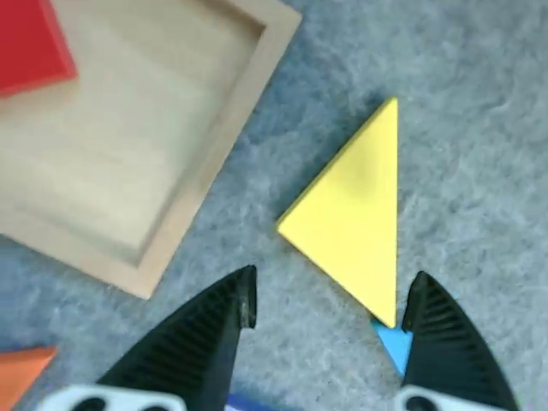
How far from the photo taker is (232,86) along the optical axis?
14.6 cm

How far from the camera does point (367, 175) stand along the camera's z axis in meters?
0.153

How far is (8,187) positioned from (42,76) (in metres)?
0.043

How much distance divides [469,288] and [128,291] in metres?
0.147

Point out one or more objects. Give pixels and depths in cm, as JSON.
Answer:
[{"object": "yellow triangle", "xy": [355, 223], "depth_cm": 15.6}]

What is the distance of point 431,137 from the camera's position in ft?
0.531

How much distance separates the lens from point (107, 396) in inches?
2.80

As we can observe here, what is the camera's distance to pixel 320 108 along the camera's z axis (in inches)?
6.06

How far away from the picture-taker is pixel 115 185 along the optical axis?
0.481 ft

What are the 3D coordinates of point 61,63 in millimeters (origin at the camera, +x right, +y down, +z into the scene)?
(-75, -48, 131)

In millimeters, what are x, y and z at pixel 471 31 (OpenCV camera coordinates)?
(76, -71, 157)

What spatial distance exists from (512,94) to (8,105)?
0.644 feet

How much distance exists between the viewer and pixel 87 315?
0.155 meters

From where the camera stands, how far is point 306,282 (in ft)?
0.544

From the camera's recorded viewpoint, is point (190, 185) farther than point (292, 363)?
No

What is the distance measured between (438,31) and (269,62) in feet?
0.231

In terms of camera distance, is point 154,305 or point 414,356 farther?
point 154,305

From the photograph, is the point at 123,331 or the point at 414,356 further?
the point at 123,331
